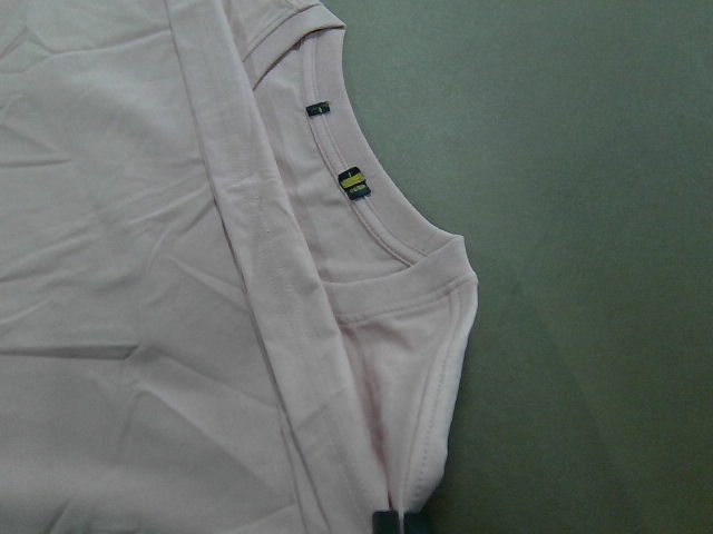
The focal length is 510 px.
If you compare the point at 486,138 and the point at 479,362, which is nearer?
the point at 479,362

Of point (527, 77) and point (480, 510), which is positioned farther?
point (527, 77)

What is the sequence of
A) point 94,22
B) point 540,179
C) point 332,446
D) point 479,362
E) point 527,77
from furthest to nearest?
point 94,22 → point 527,77 → point 540,179 → point 479,362 → point 332,446

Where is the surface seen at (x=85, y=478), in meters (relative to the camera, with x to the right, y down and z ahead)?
(-0.117, 0.091, 0.220)

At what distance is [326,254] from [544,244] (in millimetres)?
105

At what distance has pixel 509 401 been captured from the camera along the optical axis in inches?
8.79

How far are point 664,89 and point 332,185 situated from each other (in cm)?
18.5

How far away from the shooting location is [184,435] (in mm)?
224

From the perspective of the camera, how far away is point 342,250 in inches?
9.84

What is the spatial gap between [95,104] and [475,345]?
243mm

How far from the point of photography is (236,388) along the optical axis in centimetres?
23.0

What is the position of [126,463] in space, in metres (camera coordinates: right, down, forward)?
(-0.099, 0.085, 0.221)

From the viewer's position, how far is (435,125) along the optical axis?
0.272m

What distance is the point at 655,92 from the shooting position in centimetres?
27.4

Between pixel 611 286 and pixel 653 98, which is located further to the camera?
pixel 653 98

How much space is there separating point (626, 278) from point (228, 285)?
0.187 metres

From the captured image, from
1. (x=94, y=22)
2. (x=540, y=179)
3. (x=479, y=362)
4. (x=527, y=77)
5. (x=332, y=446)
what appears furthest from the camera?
(x=94, y=22)

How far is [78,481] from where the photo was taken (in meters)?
0.219

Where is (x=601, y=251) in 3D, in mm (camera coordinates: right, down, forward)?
(116, -6, 245)

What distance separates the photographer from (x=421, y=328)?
224mm

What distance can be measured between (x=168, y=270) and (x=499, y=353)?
161 mm

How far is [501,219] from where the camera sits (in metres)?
0.252

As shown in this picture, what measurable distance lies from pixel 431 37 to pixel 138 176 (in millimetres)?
179
